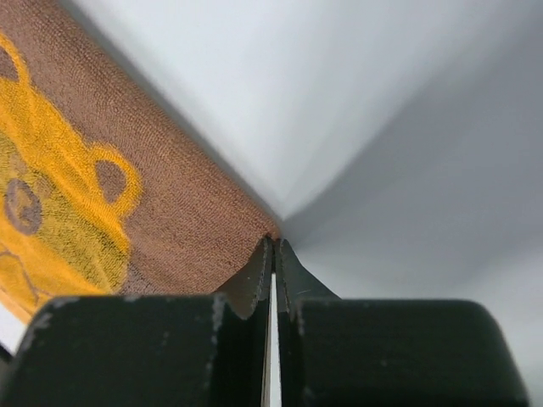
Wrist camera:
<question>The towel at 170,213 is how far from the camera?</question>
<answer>approx. 16.7cm</answer>
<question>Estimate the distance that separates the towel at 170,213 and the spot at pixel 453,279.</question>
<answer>approx. 12.8cm</answer>
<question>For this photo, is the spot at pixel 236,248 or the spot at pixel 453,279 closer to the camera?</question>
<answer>the spot at pixel 453,279</answer>
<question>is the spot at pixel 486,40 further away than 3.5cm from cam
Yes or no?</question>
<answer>yes</answer>
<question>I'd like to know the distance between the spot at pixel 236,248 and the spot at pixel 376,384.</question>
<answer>approx. 13.2cm</answer>
